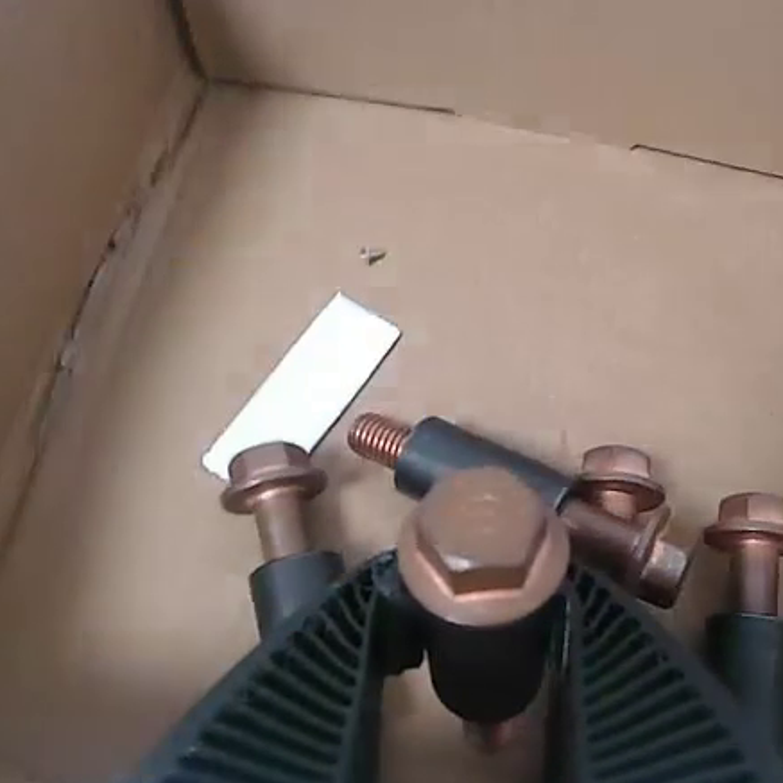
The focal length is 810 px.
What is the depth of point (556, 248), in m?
0.207
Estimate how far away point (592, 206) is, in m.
0.213
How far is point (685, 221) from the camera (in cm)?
21.5
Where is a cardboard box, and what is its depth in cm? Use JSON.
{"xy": [567, 74], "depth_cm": 20.0}
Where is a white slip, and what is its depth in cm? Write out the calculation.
Position in the image: (307, 393)
Endpoints: (270, 373), (334, 425)
Size in the image = sqrt((334 - 270)^2 + (425 - 373)^2) = 82 px
Actual size ≈ 1.9 cm
Depth = focal length * actual size / size in the image = 810 * 1.9 / 82 = 18.8 cm
